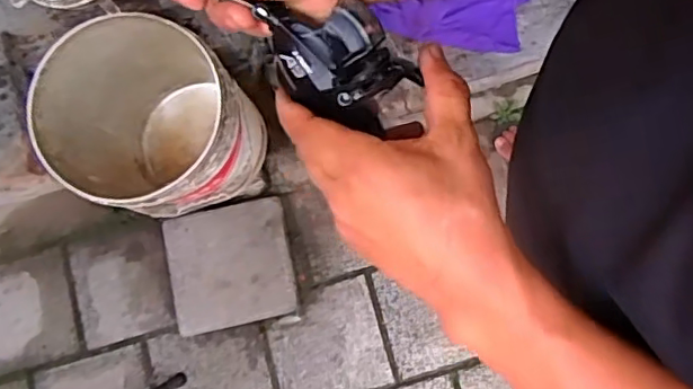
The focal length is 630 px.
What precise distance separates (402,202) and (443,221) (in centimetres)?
2.5

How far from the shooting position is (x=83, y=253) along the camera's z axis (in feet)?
4.693

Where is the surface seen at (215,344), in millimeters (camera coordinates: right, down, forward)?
(-265, 313, 1393)

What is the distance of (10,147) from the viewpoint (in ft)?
4.418

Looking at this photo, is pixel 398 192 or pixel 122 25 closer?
pixel 398 192

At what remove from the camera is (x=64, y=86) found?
3.565 feet

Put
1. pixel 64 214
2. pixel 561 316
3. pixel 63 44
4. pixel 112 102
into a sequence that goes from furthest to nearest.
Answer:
pixel 64 214 → pixel 112 102 → pixel 63 44 → pixel 561 316

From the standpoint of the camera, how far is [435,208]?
1.099 ft

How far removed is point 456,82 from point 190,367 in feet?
3.825

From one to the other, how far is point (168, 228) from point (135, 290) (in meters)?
0.163

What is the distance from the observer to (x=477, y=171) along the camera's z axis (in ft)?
1.151

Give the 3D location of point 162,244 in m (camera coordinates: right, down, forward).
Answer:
(-0.380, 0.103, 1.416)

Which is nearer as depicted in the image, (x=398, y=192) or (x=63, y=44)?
(x=398, y=192)

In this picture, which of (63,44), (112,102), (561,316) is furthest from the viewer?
(112,102)

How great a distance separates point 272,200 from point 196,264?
19.9 cm

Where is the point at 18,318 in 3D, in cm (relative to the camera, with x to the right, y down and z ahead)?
(-66.9, 25.5, 143.4)

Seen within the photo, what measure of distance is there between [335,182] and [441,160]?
59 mm

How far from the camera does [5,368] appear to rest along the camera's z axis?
1434 millimetres

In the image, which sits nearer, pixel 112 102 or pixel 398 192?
pixel 398 192

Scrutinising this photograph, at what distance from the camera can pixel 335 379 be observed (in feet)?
4.413

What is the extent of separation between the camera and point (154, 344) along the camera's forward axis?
4.600 ft

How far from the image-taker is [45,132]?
107.6cm

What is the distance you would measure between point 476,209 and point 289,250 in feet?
3.390
